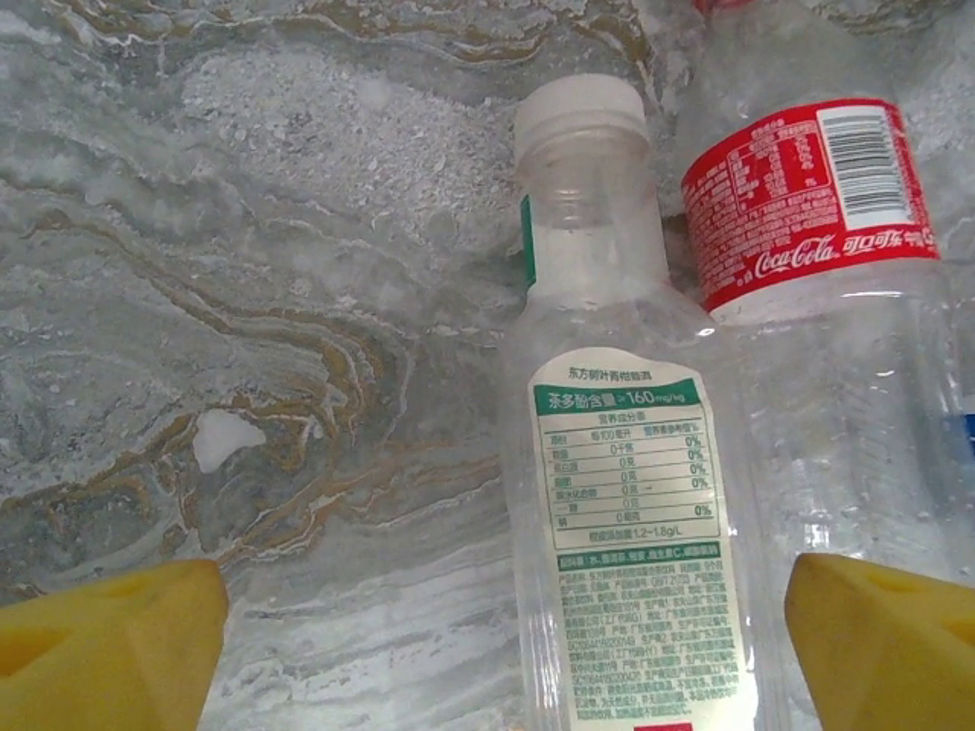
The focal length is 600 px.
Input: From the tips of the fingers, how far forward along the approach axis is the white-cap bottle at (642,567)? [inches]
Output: 1.3 in
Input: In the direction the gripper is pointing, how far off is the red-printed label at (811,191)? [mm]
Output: 89 mm
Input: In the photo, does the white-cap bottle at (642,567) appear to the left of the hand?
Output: no
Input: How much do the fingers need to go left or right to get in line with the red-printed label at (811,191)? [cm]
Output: 7.9 cm right
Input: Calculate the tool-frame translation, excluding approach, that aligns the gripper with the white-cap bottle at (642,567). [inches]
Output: 1.2 in right, 1.1 in down
